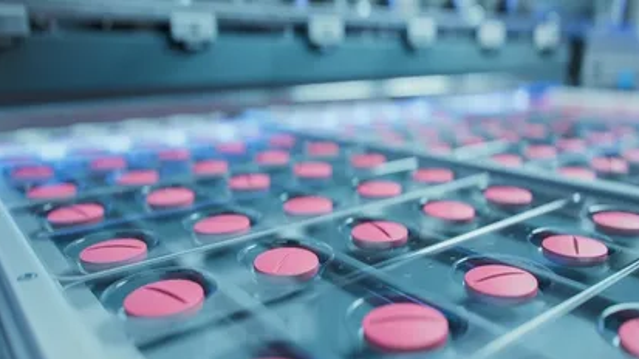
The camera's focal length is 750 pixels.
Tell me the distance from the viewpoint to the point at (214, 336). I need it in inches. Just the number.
3.5
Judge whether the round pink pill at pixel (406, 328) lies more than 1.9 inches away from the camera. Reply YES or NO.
YES.
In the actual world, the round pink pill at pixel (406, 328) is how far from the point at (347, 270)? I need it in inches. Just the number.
0.7
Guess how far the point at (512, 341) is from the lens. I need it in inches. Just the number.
3.5
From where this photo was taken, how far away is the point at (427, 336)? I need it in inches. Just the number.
3.4
